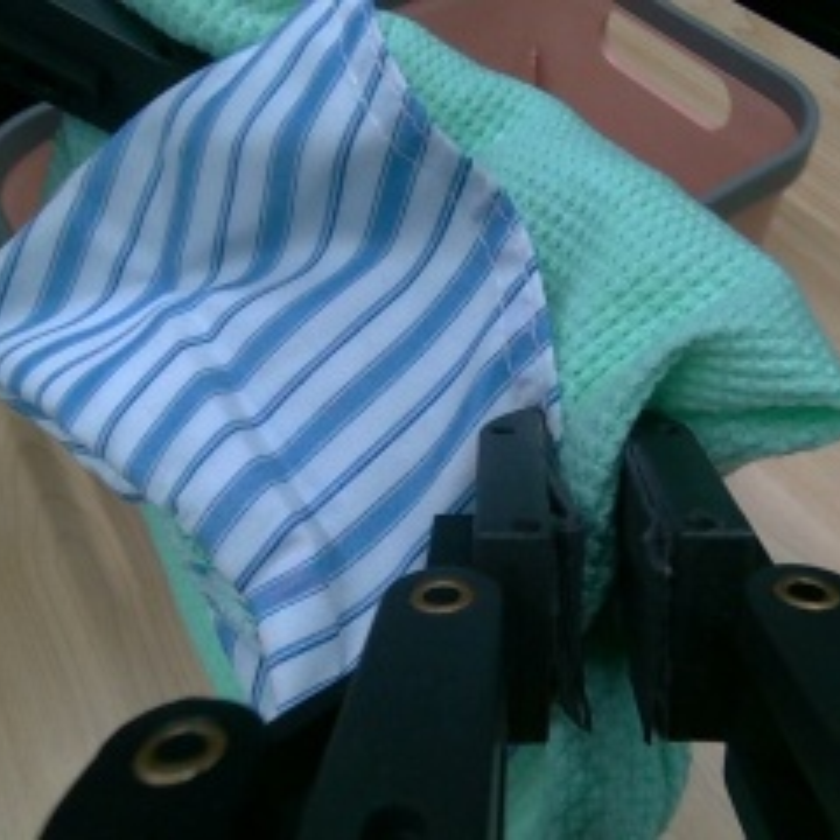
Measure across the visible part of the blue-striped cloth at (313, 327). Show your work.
True size: about 6.2 cm
Edge pixels: (131, 494), (480, 175)
Apparent size = sqrt((480 - 131)^2 + (494 - 175)^2) = 473 px
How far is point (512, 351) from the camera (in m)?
0.098
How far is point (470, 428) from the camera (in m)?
0.099
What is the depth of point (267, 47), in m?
0.102
